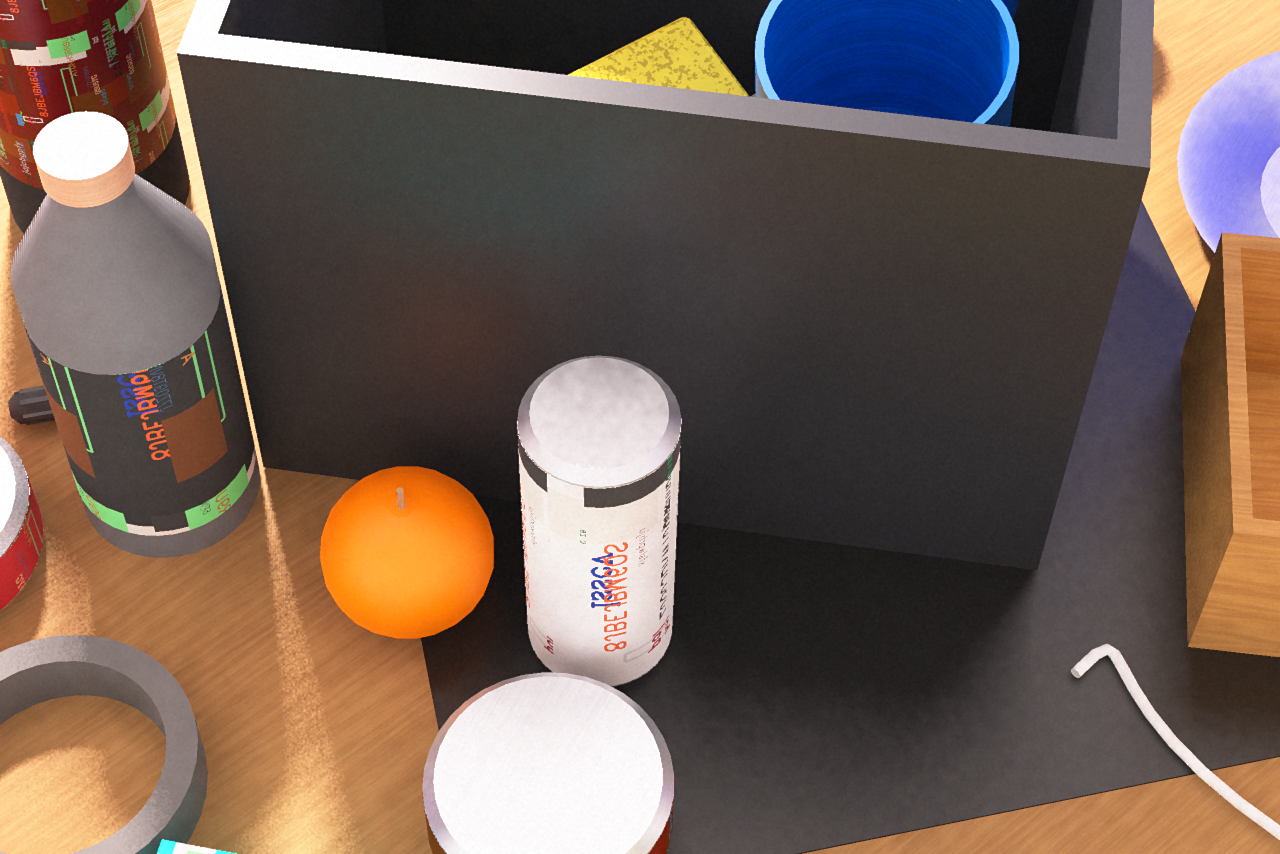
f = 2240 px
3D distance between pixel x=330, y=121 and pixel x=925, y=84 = 23.5 centimeters
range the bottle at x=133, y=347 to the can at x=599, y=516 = 16.8 centimeters
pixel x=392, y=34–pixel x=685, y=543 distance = 25.7 centimeters
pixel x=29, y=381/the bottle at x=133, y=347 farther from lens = pixel x=29, y=381
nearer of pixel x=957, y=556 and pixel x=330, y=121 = pixel x=330, y=121
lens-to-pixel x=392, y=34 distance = 94.1 centimeters
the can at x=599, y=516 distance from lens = 72.3 centimeters
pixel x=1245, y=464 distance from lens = 78.5 centimeters
